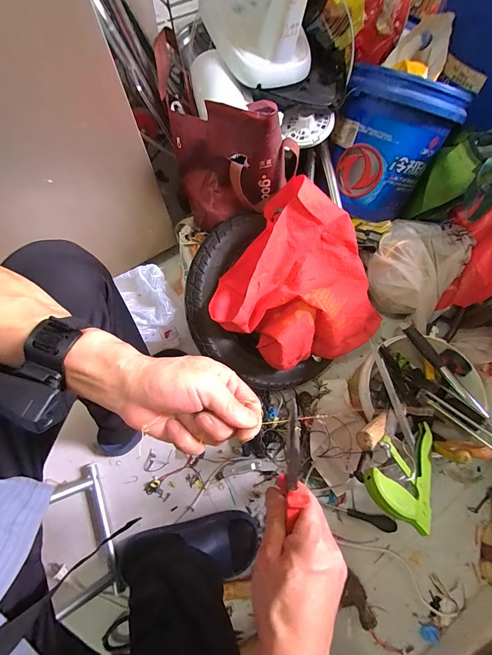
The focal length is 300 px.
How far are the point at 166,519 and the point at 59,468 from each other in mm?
274

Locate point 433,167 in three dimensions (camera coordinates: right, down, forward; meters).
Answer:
(0.412, -0.353, 0.656)

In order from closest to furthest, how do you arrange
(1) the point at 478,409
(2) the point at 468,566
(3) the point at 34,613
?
(3) the point at 34,613
(1) the point at 478,409
(2) the point at 468,566

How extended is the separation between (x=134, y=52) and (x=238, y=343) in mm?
566

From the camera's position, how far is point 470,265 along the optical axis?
2.186ft

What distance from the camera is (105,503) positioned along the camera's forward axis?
65.4 cm

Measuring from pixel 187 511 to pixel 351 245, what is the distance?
2.163ft

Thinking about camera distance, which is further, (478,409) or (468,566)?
(468,566)

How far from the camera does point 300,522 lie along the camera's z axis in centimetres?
26.7

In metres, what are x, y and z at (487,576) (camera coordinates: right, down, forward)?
(0.494, 0.511, 0.611)

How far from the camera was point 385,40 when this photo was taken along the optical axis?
2.373 feet

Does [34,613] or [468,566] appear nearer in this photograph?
[34,613]

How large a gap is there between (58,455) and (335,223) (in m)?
0.794

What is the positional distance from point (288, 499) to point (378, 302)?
0.561 meters

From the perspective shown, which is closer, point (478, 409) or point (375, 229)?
point (478, 409)

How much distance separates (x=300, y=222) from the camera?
1.770 feet

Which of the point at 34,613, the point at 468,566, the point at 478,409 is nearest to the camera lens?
the point at 34,613

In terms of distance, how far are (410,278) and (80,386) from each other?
0.653 m

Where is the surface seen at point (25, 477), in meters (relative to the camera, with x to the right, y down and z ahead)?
(-0.260, 0.177, 0.351)

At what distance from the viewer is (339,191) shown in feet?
2.323

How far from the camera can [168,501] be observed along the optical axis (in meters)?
0.656

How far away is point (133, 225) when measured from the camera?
730 millimetres

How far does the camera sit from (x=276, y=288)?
58.0 cm
